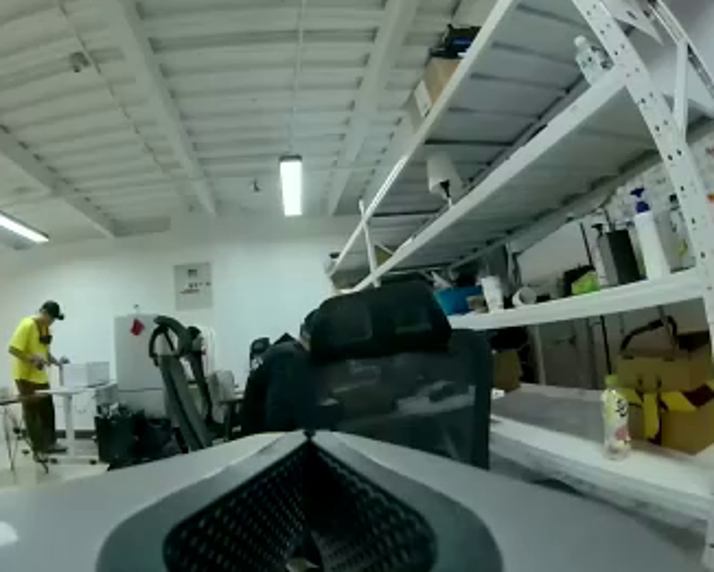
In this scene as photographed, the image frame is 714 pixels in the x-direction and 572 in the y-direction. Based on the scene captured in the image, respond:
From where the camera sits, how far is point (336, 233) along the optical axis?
401.4 centimetres

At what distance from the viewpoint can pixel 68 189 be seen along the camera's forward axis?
2.445 metres

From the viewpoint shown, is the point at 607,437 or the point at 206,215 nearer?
the point at 607,437

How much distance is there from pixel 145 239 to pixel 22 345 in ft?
5.897

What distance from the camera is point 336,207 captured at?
3742mm

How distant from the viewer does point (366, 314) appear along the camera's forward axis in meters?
0.811

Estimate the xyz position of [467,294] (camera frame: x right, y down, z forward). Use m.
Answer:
(0.516, 0.042, 1.528)

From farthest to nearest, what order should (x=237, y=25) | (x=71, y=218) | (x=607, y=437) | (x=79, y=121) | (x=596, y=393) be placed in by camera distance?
1. (x=71, y=218)
2. (x=79, y=121)
3. (x=237, y=25)
4. (x=596, y=393)
5. (x=607, y=437)

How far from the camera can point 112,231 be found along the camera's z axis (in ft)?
10.917

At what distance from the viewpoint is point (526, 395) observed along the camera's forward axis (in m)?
1.422

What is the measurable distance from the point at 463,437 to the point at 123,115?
273.5cm

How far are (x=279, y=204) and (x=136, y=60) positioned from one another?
8.336 feet

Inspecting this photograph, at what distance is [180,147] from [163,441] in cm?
256.8

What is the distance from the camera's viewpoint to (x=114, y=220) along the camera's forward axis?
132.16 inches

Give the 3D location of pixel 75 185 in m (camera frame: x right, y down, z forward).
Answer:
(-2.737, -0.993, 2.488)

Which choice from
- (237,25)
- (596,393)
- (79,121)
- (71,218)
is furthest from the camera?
(71,218)

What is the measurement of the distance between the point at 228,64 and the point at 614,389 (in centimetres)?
239.3

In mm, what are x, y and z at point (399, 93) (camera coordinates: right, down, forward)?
(350, -1455, 2305)

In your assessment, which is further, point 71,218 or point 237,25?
point 71,218

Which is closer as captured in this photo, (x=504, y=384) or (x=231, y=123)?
(x=504, y=384)

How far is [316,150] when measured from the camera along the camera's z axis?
2.889 m

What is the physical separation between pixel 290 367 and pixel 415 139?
3.567ft

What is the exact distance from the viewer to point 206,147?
2505 mm
